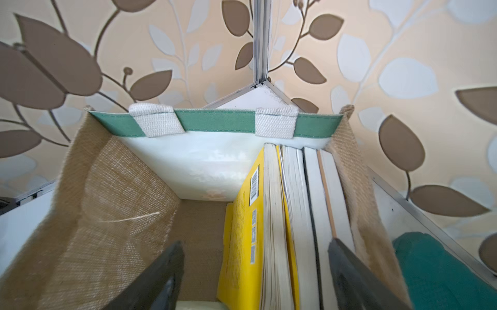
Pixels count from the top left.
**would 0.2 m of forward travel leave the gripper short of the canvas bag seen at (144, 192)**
No.

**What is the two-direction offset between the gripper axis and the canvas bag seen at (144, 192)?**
0.154 m left, 0.068 m down.

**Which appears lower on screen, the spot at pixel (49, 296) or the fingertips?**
The spot at pixel (49, 296).

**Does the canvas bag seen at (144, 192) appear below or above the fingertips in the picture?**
Above.

